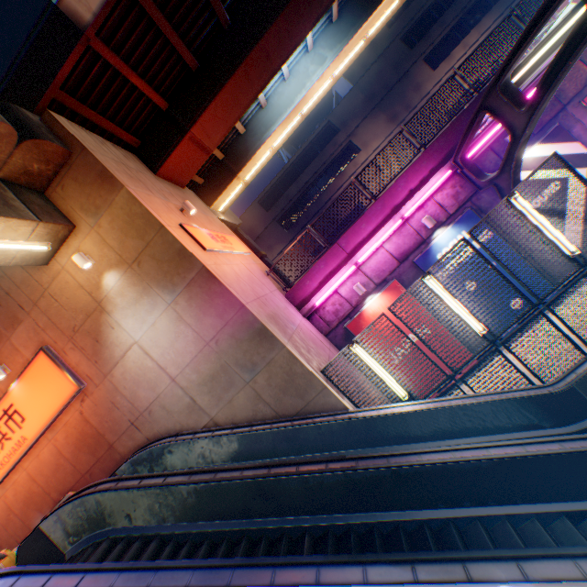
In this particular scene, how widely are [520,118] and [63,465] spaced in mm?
15435

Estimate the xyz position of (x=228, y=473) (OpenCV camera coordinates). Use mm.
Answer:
(-1275, 3555, 5789)

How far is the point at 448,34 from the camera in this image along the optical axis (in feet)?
93.9

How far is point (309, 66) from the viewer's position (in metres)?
15.2

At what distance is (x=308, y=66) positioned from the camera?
49.8ft

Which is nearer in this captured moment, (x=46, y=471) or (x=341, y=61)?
(x=46, y=471)

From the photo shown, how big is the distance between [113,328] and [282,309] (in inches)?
199

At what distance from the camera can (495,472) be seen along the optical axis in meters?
4.81

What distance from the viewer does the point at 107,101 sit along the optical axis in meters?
9.62

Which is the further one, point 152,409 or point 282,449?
point 152,409

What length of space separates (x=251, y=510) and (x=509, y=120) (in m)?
9.94

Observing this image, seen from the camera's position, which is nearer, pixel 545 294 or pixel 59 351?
pixel 545 294

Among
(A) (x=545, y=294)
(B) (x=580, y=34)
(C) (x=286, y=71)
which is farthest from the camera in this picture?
(C) (x=286, y=71)

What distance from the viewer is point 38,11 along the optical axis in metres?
7.70

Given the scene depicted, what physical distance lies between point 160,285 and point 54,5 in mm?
7754

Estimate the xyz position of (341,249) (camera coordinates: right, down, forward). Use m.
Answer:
(1.86, -1.68, 11.35)

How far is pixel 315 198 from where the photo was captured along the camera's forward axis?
32406mm

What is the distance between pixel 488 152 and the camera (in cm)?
1022

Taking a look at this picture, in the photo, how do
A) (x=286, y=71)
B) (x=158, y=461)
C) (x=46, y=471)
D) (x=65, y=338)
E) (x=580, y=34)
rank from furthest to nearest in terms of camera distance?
(x=286, y=71) > (x=46, y=471) > (x=65, y=338) > (x=158, y=461) > (x=580, y=34)

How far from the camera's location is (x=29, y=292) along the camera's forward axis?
8617 millimetres

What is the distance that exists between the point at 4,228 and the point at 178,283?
382 cm

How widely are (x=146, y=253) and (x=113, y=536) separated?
250 inches

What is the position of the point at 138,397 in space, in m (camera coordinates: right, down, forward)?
(-4.49, 3.00, 8.47)
